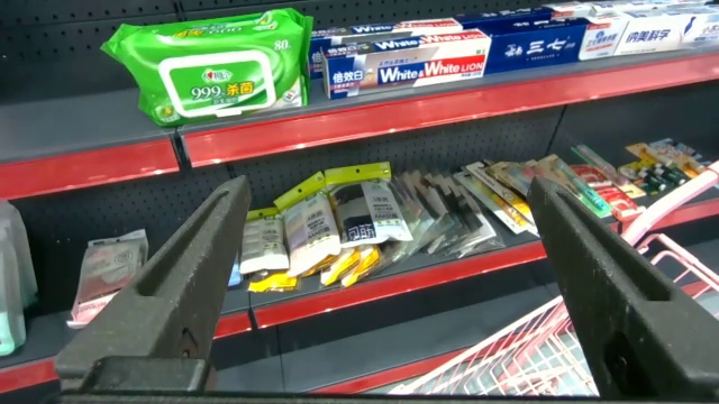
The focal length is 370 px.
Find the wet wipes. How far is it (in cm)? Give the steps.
Location: (208, 62)
Opposite edges: (132, 77), (307, 59)
Apparent size = sqrt((307 - 132)^2 + (77 - 59)^2) = 176 px
Real size ≈ 18.6 cm
Depth = focal length * real size / apparent size = 370 * 18.6 / 176 = 39.1 cm
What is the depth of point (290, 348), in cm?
102.9
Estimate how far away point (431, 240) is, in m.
0.78
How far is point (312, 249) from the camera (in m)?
0.74
